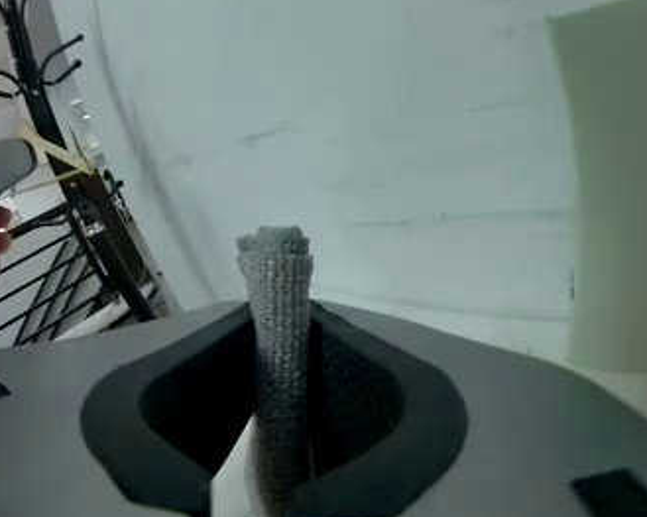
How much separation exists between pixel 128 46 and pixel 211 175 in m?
0.385

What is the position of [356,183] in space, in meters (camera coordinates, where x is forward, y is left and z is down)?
(0.368, -0.043, -0.091)

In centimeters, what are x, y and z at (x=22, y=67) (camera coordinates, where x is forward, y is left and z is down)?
(37.7, 69.2, -38.3)

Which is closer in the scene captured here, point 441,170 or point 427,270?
point 441,170

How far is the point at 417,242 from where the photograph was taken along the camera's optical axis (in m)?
0.372

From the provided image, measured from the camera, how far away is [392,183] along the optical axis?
0.340m

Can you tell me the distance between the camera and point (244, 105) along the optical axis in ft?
1.277

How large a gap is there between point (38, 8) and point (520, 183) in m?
2.062

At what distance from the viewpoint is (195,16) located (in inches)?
12.90

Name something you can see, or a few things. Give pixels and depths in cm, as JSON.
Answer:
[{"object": "cloth", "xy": [276, 343], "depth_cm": 9.7}]

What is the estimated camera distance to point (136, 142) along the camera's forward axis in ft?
2.327

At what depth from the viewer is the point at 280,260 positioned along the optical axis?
0.301ft

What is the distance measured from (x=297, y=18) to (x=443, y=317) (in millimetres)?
411

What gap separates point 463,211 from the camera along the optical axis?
1.024 ft

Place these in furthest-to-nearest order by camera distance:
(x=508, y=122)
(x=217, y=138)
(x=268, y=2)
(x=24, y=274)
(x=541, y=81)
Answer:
(x=24, y=274)
(x=217, y=138)
(x=268, y=2)
(x=508, y=122)
(x=541, y=81)

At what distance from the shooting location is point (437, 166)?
296mm

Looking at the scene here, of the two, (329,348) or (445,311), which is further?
(445,311)

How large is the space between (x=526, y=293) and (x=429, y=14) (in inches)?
12.29
